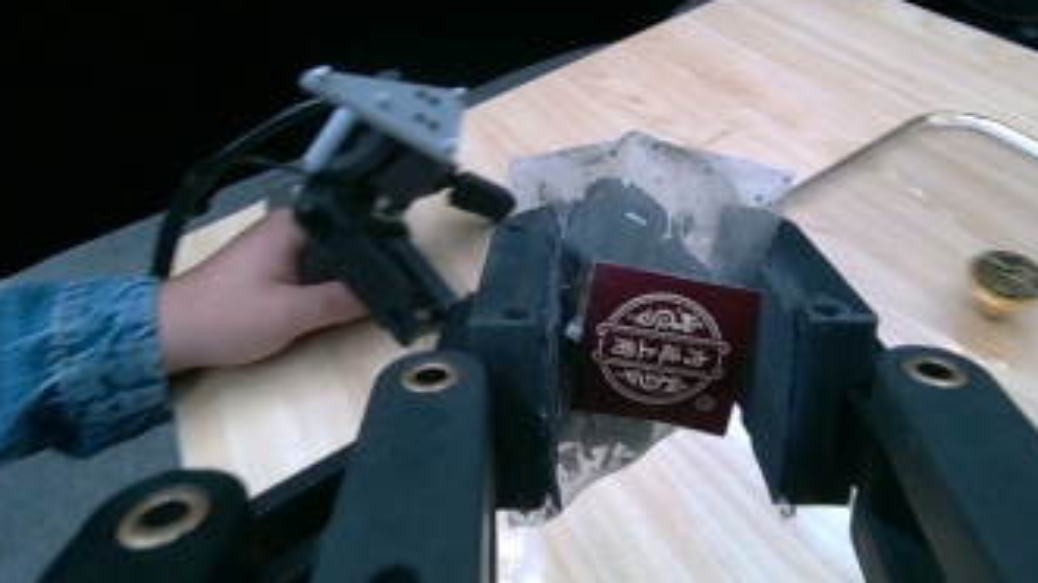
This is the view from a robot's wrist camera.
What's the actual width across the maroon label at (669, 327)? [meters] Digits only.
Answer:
0.02
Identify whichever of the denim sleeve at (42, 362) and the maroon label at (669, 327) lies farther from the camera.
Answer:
denim sleeve
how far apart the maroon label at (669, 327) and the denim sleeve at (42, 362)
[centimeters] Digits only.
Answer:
35
